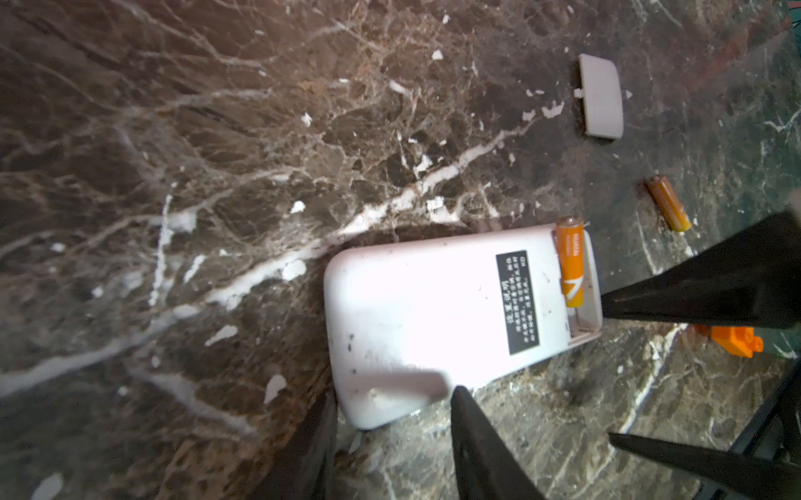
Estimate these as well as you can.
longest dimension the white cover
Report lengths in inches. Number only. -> 2.0
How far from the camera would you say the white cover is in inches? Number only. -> 6.9
